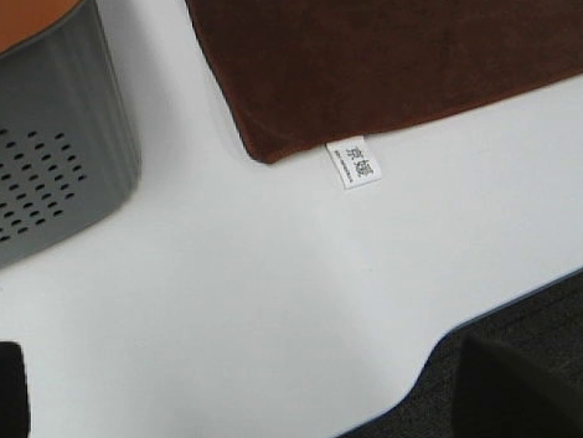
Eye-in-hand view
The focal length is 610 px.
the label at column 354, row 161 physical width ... 2.5 cm
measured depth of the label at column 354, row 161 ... 39.6 cm
